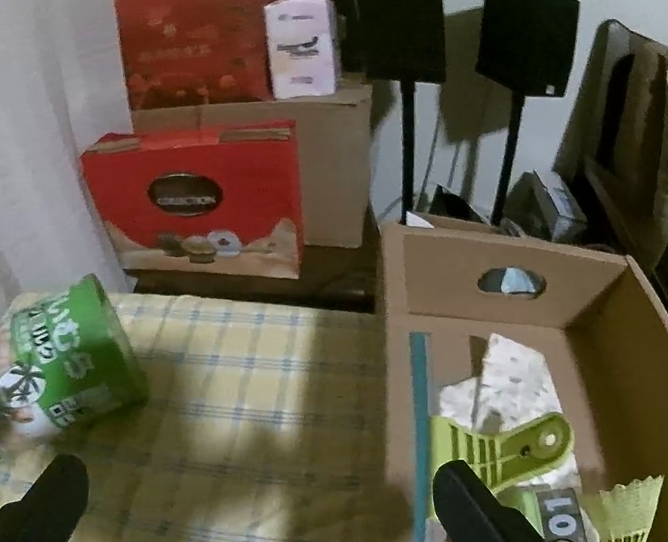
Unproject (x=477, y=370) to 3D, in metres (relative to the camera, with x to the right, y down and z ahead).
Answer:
(0.118, 0.075, 0.318)

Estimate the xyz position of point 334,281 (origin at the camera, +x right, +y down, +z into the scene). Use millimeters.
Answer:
(1, 17, 670)

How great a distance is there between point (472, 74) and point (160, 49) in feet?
2.202

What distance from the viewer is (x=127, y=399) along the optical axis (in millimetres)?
252

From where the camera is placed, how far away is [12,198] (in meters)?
0.387

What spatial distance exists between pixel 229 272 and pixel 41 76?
0.423 meters

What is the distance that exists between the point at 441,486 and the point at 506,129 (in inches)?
39.69

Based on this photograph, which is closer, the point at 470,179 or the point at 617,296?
the point at 617,296

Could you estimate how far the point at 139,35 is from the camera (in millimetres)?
520

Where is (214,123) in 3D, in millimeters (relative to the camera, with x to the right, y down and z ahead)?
(-171, -229, 592)

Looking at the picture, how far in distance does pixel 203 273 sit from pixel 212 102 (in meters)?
0.285

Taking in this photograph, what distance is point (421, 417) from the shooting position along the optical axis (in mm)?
276

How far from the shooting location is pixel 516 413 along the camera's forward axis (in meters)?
0.275

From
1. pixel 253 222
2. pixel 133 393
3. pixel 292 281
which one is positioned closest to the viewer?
pixel 133 393

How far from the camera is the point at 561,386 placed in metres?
0.307

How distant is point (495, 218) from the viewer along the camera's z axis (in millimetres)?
952

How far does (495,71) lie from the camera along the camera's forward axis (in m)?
0.717

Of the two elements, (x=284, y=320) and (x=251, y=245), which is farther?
(x=251, y=245)

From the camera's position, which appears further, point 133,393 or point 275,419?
point 275,419

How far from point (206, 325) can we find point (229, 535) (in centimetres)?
18.4

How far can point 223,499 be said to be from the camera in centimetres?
23.1

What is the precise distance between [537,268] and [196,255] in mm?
514

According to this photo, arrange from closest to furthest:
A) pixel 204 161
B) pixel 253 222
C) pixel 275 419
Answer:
pixel 275 419
pixel 204 161
pixel 253 222
